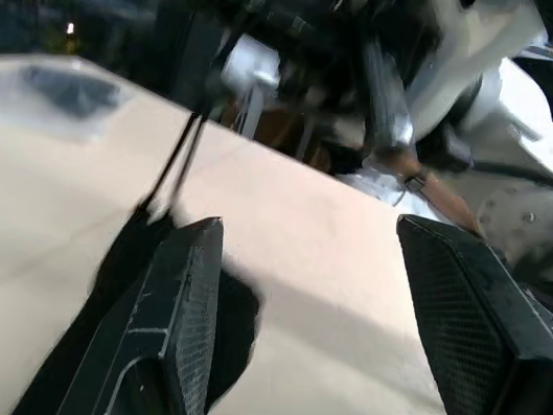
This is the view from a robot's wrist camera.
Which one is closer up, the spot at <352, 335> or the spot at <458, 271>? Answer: the spot at <458, 271>
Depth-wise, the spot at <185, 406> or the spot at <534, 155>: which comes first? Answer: the spot at <185, 406>
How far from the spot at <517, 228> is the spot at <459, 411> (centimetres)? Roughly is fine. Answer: around 16 cm
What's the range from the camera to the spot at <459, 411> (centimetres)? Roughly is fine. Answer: around 7 cm
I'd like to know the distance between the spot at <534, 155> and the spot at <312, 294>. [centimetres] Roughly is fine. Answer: around 25 cm
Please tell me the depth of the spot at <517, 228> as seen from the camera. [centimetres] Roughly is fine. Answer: around 21 cm
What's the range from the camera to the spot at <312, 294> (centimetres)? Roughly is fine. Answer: around 40 cm
